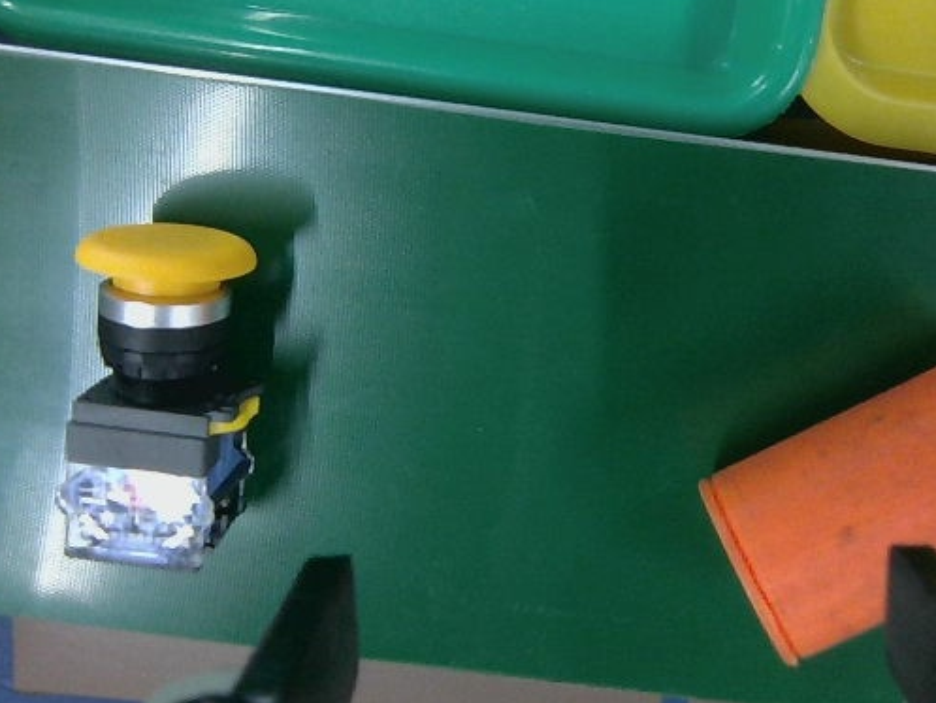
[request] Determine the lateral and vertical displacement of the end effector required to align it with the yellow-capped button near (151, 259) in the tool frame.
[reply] 10.1 centimeters left, then 5.2 centimeters up.
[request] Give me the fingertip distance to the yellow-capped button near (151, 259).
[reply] Roughly 12.2 centimeters.
